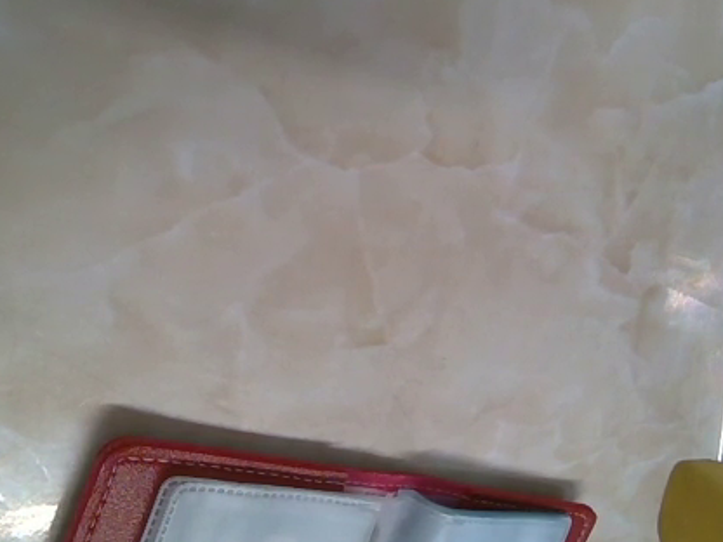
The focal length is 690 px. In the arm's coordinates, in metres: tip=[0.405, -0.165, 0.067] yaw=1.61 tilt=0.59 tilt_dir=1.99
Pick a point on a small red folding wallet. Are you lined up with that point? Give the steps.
Small red folding wallet: pixel (132, 468)
Spot straight below the gripper: (186, 358)
Offset right in the image ~ -0.014 m
Offset up in the image ~ -0.018 m
Image right, in the arm's axes = (cos(yaw), sin(yaw)) = (cos(1.61), sin(1.61)) = (-0.039, 0.999)
Image up, in the arm's axes = (-sin(yaw), cos(yaw)) = (-0.999, -0.039)
Move = offset right * image right + offset up * image up = -0.014 * (-0.039, 0.999) + (-0.018) * (-0.999, -0.039) = (0.019, -0.013) m
New position = tip + move = (0.405, -0.165) + (0.019, -0.013) = (0.424, -0.178) m
Length of the move = sqrt(0.019**2 + (-0.013)**2) = 0.023 m
Lined up (within 0.02 m)? 0.023 >= 0.02, so no
